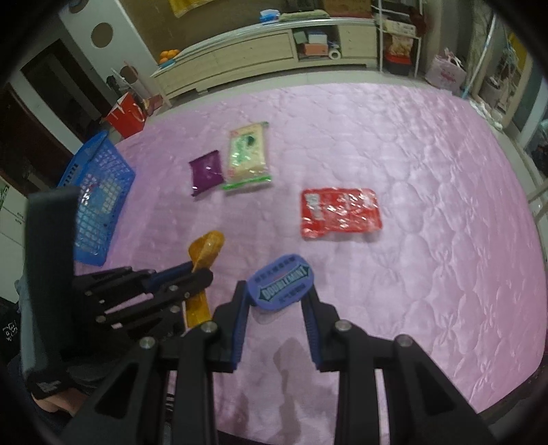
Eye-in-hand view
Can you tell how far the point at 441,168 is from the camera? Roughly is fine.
22cm
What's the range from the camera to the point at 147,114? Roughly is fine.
151cm
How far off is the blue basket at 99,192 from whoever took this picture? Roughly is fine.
27cm
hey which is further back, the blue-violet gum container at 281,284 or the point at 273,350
The point at 273,350
